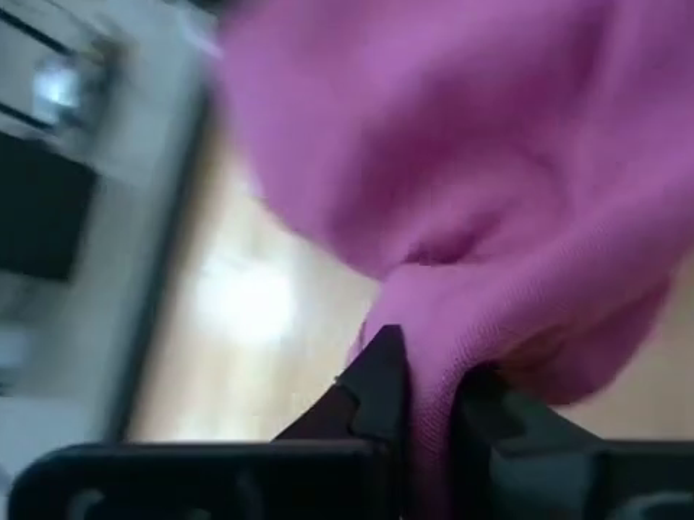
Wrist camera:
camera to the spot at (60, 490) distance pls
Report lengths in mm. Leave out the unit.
36
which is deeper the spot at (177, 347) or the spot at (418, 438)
spot at (177, 347)
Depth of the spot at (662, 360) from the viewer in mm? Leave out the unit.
202
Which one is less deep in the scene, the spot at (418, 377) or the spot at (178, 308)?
spot at (418, 377)
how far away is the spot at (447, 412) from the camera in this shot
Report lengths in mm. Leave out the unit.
73
